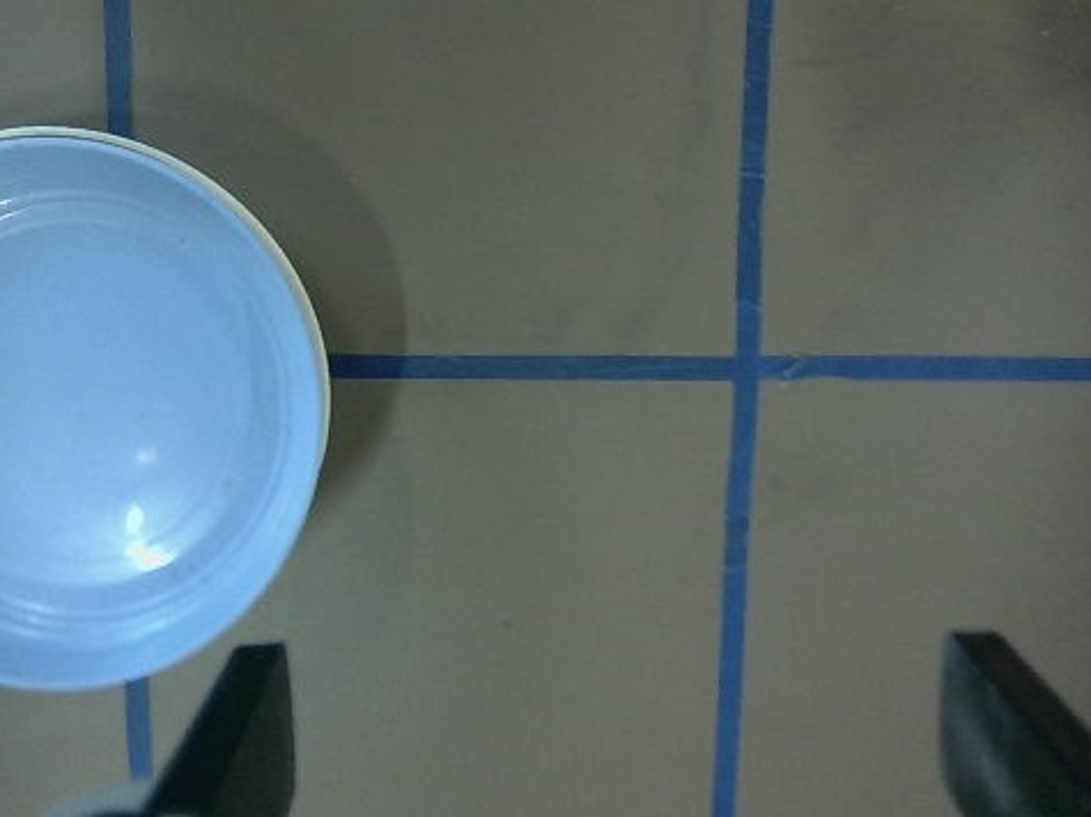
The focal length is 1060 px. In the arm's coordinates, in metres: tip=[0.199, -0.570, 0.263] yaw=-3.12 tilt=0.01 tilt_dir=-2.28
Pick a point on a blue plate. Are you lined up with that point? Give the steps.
Blue plate: at (58, 366)
Going straight down, the gripper lands at: (557, 366)
Error right in the image ≈ -0.197 m
Error up in the image ≈ 0.003 m
Image right, in the arm's axes = (cos(yaw), sin(yaw)) = (cos(-3.12), sin(-3.12)) = (-1.000, -0.022)
Image up, in the arm's axes = (-sin(yaw), cos(yaw)) = (0.022, -1.000)
Move = error right × image right + error up × image up = -0.197 × (-1.000, -0.022) + 0.003 × (0.022, -1.000) = (0.197, 0.001) m
Goal = tip + move = (0.199, -0.570) + (0.197, 0.001) = (0.396, -0.569) m
Distance to move = √(0.197² + 0.001²) = 0.197 m
Lined up (within 0.02 m)? 0.197 ≥ 0.02, so no
